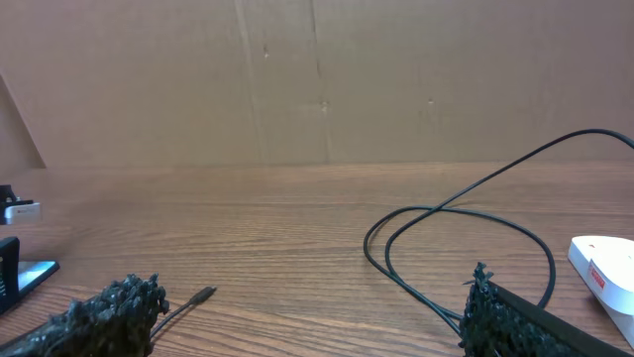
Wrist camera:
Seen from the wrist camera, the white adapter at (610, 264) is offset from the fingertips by 24.6 centimeters right.
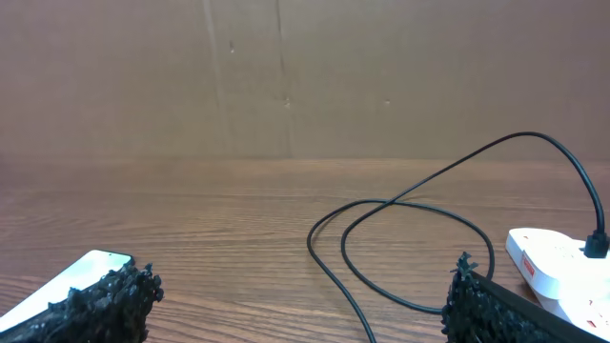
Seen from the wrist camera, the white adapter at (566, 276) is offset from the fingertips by 22.1 centimeters right.
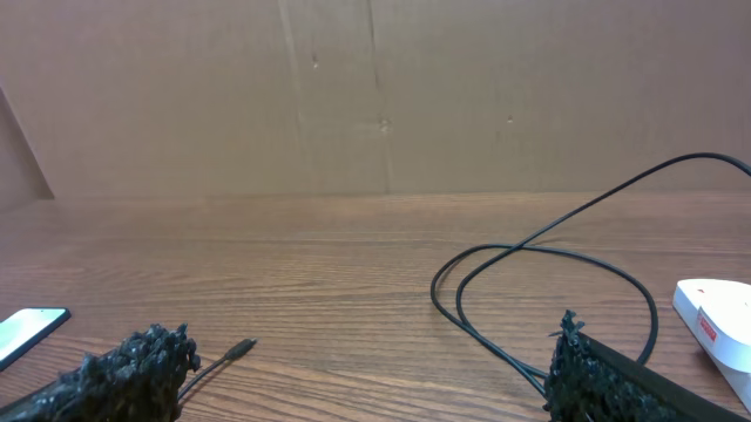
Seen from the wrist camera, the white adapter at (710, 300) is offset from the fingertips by 27.4 centimeters right.
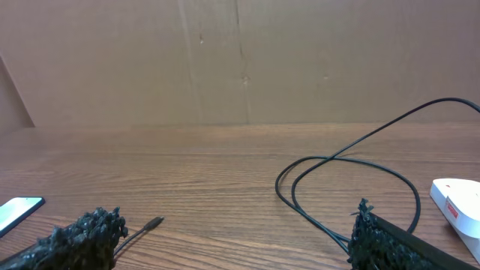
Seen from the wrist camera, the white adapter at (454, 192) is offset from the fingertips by 27.4 centimeters right.
